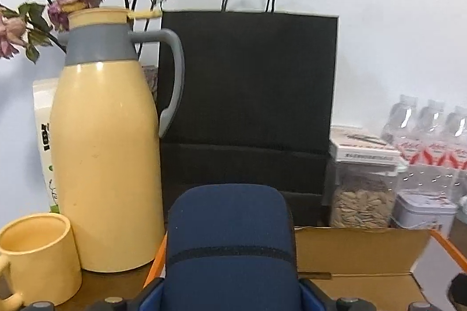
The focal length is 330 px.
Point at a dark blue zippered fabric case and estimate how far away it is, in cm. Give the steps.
Position in the image: (230, 261)
Edges: (164, 279), (298, 279)
Size in the image = 298 - 164 = 134 px
Real size ≈ 5.2 cm
Depth = focal length × real size / size in the image = 330 × 5.2 / 134 = 12.8 cm
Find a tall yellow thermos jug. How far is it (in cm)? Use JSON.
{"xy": [106, 155], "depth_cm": 33.7}
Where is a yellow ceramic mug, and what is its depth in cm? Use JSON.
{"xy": [33, 261], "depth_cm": 29.0}
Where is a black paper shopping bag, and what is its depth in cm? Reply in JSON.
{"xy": [247, 107], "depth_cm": 45.5}
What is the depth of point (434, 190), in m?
0.54
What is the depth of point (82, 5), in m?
0.32
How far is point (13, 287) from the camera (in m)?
0.30
